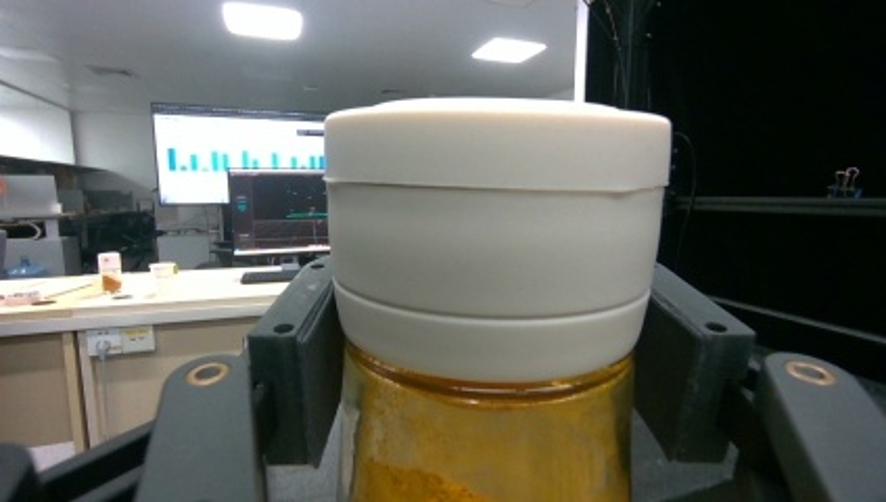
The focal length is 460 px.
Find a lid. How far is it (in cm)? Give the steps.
Position in the image: (398, 141)
Edges: (497, 186), (499, 98)
Apparent size = sqrt((499 - 497)**2 + (186 - 98)**2) = 88 px
Physical size ~ 1.1 cm
Depth = focal length * physical size / apparent size = 460 * 1.1 / 88 = 5.8 cm
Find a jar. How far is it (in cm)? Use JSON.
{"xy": [494, 193], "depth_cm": 5.7}
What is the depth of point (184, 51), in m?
3.656
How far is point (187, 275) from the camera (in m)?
1.676
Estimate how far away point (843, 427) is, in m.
0.055
